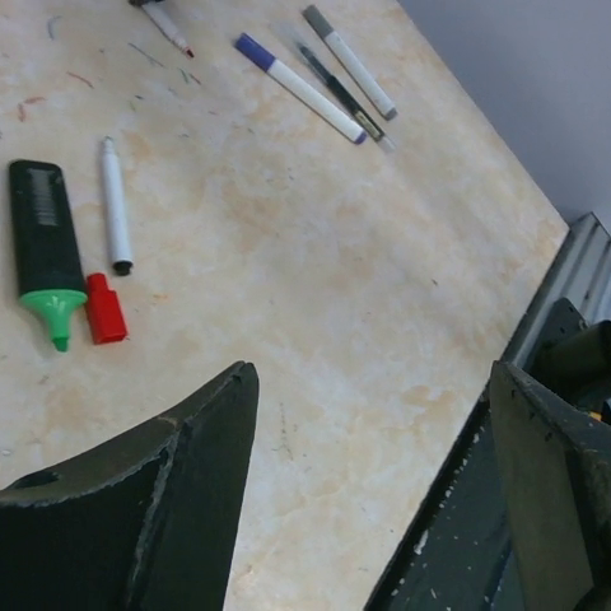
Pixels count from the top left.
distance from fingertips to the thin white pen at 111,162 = 22.7cm
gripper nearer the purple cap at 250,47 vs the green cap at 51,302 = The green cap
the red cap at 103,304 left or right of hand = Left
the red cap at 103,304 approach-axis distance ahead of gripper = 8.6cm
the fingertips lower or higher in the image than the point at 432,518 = Higher
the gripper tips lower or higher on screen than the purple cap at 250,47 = Lower
